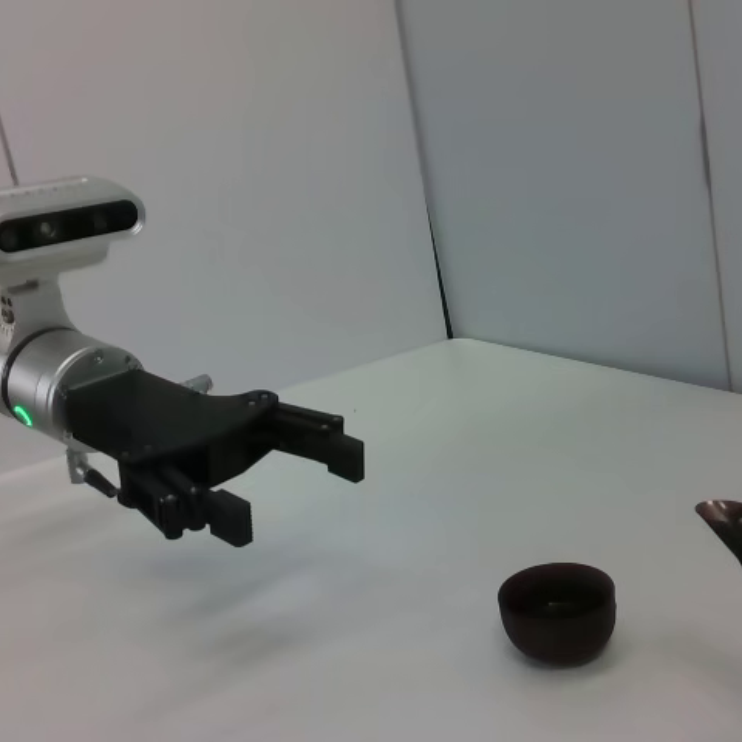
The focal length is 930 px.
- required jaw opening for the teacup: 4.8cm.
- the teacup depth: 42.7cm.
